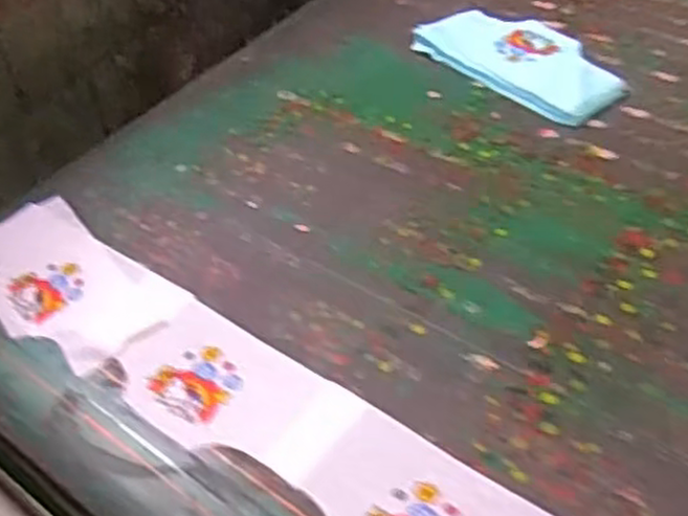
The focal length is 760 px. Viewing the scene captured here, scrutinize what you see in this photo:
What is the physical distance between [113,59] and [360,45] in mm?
860

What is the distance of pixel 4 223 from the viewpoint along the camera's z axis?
2.913 feet

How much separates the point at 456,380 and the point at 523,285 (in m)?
0.146

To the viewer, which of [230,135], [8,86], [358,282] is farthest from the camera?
[8,86]

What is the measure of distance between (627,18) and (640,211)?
1.386ft

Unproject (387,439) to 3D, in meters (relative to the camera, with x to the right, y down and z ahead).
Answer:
(0.038, 0.159, 0.670)

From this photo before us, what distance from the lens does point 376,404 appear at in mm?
694

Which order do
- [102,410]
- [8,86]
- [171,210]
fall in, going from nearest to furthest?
[102,410]
[171,210]
[8,86]

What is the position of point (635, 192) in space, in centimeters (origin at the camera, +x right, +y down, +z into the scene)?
(33.0, -7.5, 88.1)

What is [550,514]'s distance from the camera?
2.036ft

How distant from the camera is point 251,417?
694mm

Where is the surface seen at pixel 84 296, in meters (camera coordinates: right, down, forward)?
(-0.281, 0.042, 0.807)

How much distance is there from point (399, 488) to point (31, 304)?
0.440 m

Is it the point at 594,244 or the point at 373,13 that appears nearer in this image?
the point at 594,244

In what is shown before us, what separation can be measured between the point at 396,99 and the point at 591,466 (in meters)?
0.559

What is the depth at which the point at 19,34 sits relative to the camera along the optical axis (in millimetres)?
1521

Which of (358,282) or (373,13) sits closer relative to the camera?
(358,282)

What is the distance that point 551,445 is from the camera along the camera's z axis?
666 millimetres

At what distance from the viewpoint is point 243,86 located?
3.564 feet

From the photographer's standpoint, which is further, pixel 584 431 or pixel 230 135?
pixel 230 135

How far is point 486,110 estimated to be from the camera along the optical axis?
1.005 m

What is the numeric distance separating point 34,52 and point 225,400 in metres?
1.165

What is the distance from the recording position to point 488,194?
0.882 metres
